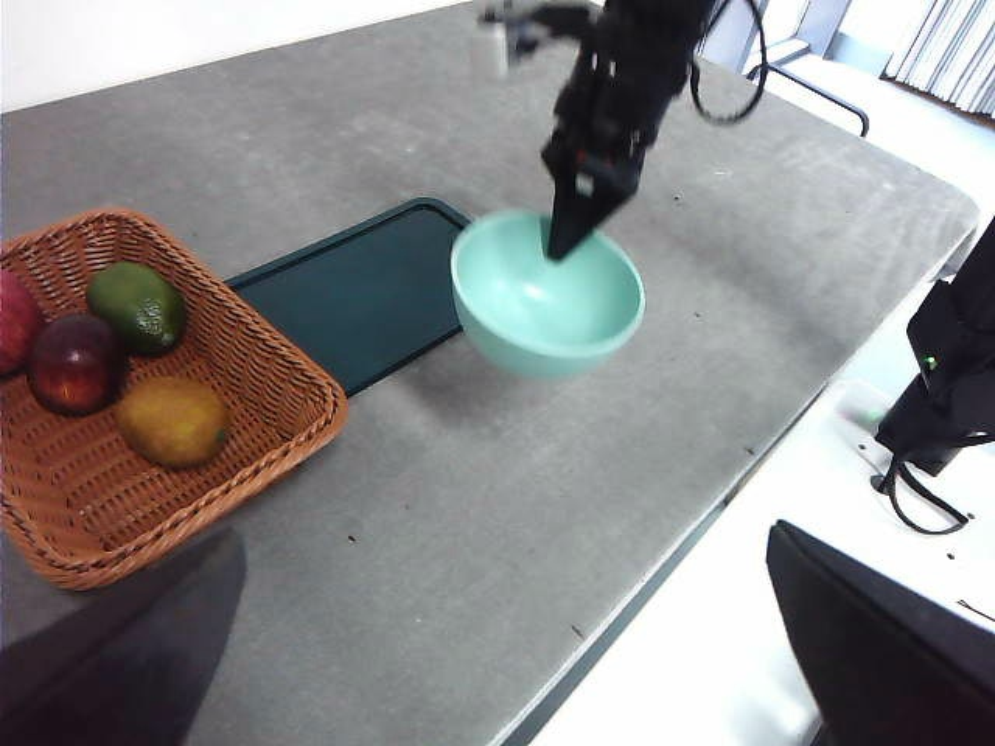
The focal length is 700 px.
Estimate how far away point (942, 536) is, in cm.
53.9
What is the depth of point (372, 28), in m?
0.990
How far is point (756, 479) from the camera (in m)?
0.555
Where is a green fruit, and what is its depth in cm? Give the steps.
Location: (137, 305)
Endpoints: (106, 269), (174, 345)
Apparent size = sqrt((174 - 106)**2 + (345 - 269)**2) = 102 px
Actual size ~ 7.3 cm
Depth = focal length * actual size / apparent size = 700 * 7.3 / 102 = 50.1 cm
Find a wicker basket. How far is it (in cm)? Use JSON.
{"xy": [235, 484], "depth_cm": 41.4}
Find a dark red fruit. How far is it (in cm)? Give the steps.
Location: (75, 362)
Endpoints: (62, 414), (91, 314)
Apparent size = sqrt((91 - 62)**2 + (414 - 314)**2) = 104 px
Actual size ~ 6.9 cm
Depth = focal length * actual size / apparent size = 700 * 6.9 / 104 = 46.4 cm
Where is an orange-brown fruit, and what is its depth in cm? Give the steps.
Location: (173, 421)
Endpoints: (121, 400), (222, 440)
Apparent size = sqrt((222 - 121)**2 + (440 - 400)**2) = 109 px
Actual size ~ 6.7 cm
Depth = focal length * actual size / apparent size = 700 * 6.7 / 109 = 43.0 cm
